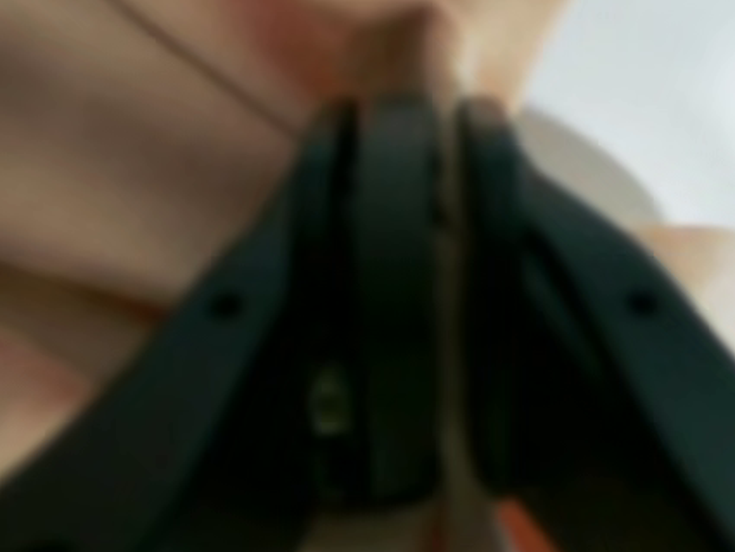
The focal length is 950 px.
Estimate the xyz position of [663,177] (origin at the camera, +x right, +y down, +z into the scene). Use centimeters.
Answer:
(6.4, -2.1, 19.9)

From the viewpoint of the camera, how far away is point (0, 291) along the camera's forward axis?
14.6cm

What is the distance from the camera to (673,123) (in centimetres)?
19.7

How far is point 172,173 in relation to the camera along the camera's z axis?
0.468ft

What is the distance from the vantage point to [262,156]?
143 millimetres

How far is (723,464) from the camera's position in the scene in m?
0.065

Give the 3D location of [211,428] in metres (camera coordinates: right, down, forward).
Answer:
(-0.011, 0.011, 0.072)

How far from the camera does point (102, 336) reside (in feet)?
0.483

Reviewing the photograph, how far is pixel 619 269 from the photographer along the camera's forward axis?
3.45 inches

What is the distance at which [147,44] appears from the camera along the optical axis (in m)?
0.140

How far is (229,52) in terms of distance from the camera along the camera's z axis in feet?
0.460

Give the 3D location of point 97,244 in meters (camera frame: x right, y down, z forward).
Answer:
(-0.040, -0.005, 0.144)
